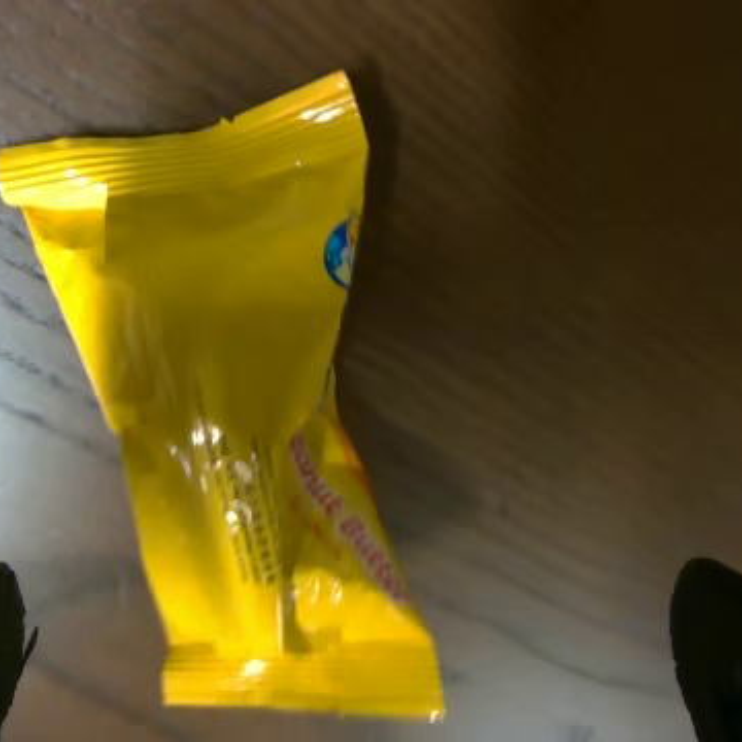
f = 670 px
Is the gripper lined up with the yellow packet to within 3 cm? No
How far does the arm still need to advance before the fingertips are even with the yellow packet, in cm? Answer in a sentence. Ignoring sideways offset, the yellow packet is ahead of the fingertips along the tool axis by 4.2 cm.
